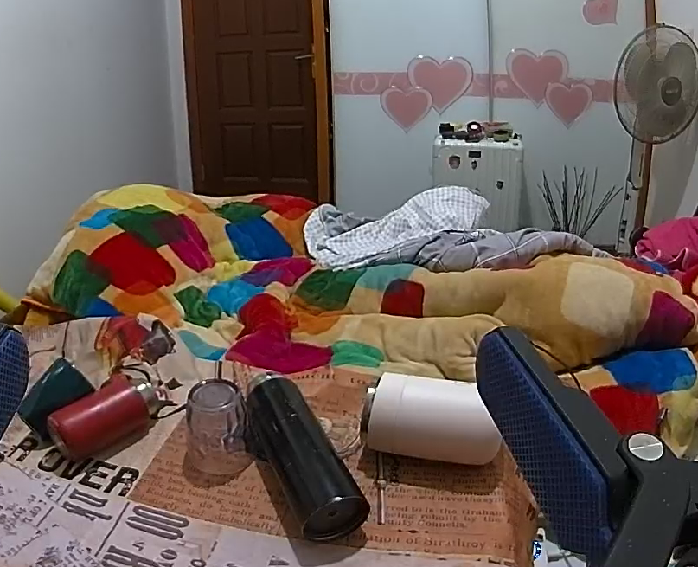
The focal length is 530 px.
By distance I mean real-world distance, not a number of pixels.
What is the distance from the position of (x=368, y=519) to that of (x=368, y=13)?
2.13 metres

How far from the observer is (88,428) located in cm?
51.1

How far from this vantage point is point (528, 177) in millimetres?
2268

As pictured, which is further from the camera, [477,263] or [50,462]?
[477,263]

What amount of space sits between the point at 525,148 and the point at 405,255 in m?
1.43

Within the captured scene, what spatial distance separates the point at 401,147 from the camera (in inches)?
91.40

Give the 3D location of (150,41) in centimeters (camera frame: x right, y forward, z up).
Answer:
(-108.2, 260.0, 133.5)

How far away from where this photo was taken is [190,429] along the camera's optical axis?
0.51 metres

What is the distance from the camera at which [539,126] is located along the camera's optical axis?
7.173 ft

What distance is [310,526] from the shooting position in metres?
0.43

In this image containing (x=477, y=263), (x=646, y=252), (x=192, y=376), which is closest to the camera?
(x=192, y=376)

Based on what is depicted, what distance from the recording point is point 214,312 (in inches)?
40.72

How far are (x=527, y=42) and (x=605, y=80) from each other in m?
0.41

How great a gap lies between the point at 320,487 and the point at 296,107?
2.72 m

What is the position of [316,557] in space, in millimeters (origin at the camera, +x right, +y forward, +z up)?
(-17, 434, -246)

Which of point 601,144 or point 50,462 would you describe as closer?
point 50,462

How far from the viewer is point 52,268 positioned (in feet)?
3.39

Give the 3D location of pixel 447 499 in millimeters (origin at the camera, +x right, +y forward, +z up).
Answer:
(103, 493, -213)

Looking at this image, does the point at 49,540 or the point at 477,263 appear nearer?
the point at 49,540

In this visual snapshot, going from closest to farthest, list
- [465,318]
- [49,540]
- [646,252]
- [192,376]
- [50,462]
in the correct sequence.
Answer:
[49,540] → [50,462] → [192,376] → [465,318] → [646,252]

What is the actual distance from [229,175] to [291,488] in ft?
9.38

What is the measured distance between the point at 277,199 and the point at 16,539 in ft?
3.70

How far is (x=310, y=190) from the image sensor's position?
10.040ft
